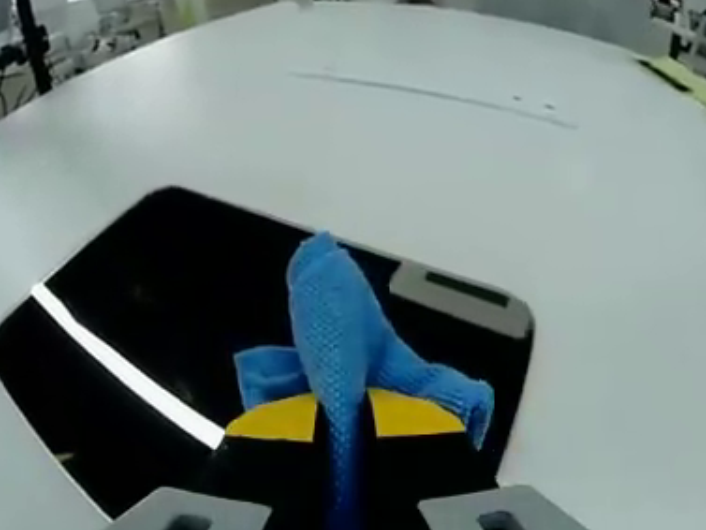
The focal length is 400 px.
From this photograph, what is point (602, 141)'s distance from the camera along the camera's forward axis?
0.939 feet

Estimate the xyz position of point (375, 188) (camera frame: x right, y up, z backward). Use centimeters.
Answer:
(1.4, 4.6, -23.4)

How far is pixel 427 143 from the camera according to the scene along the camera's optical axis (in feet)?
0.901

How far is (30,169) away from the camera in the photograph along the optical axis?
275mm

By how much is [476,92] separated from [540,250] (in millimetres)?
229

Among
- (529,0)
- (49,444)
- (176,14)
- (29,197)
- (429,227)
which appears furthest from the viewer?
(176,14)

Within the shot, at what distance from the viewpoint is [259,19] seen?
0.713 metres

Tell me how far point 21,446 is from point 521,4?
1091 mm

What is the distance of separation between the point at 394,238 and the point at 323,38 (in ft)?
1.555

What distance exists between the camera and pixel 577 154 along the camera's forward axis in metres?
0.267

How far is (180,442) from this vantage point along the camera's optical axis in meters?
0.120

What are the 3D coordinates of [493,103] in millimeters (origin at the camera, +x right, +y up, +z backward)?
(135, 147, -333)

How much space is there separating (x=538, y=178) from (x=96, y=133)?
39.4cm

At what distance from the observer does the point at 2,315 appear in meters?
0.157

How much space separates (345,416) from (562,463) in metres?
0.086

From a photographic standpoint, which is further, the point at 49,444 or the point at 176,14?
the point at 176,14

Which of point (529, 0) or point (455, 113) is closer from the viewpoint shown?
point (455, 113)

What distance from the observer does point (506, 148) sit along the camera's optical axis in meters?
0.270

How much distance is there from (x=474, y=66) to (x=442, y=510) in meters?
0.478

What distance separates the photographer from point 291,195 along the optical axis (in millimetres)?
231

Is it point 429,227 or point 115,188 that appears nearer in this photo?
point 429,227

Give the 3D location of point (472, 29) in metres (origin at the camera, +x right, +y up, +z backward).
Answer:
(0.227, 0.419, -0.601)

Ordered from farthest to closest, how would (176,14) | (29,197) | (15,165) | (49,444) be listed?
(176,14)
(15,165)
(29,197)
(49,444)
